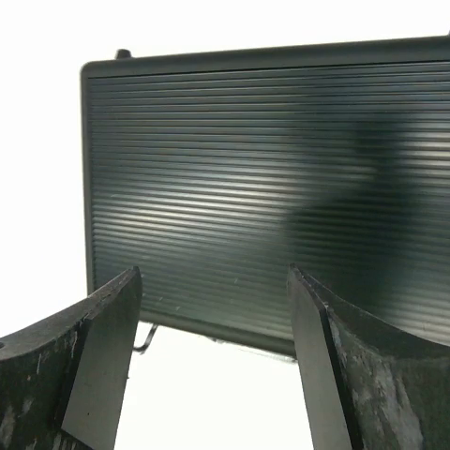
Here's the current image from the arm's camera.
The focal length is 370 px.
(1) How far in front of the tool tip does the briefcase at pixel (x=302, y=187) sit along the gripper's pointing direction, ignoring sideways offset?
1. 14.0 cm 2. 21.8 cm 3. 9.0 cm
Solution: 3
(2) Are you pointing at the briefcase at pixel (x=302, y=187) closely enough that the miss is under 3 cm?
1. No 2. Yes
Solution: 1
